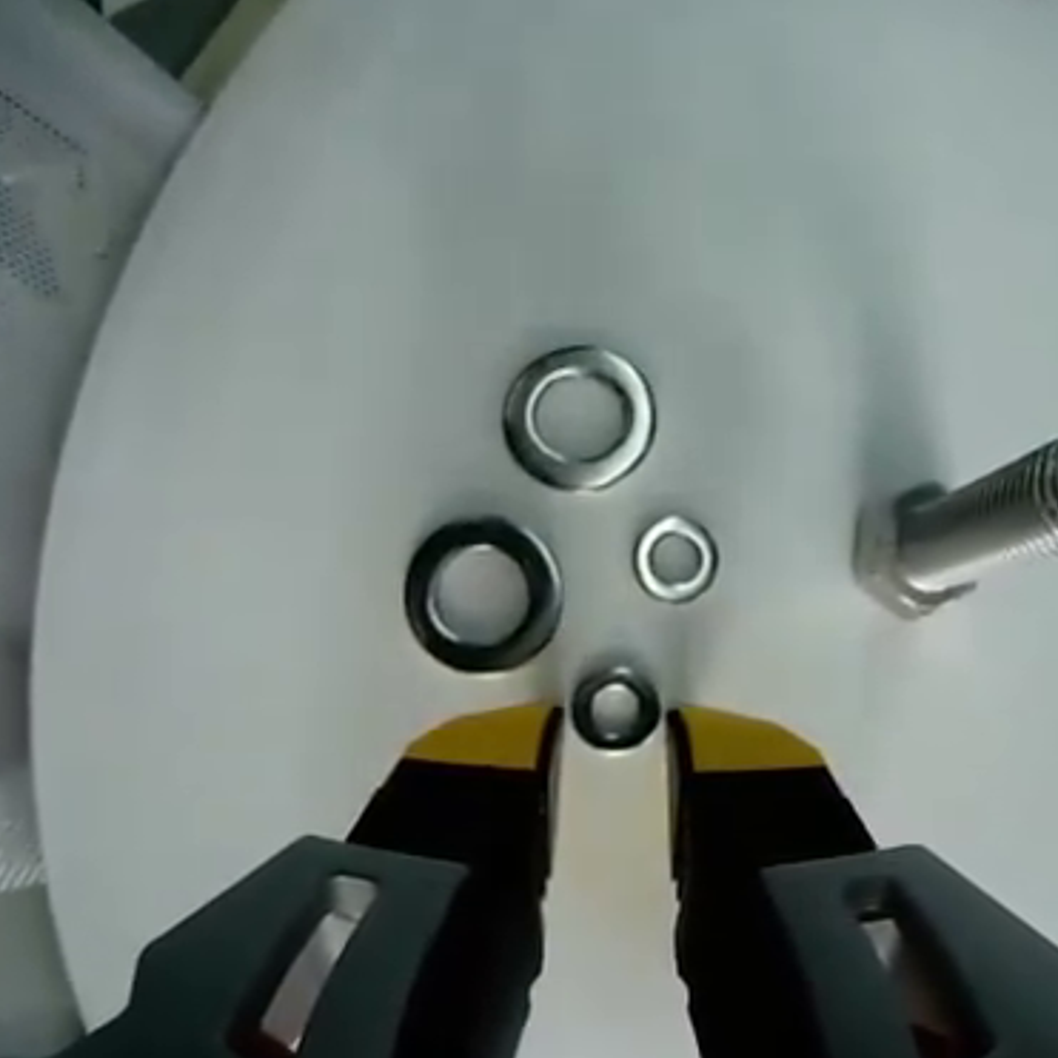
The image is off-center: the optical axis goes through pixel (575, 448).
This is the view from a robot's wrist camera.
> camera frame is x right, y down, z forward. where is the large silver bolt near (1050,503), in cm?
(7.0, 0.9, 7.3)
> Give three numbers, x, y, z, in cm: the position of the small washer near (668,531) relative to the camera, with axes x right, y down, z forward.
(1.7, 1.9, 13.5)
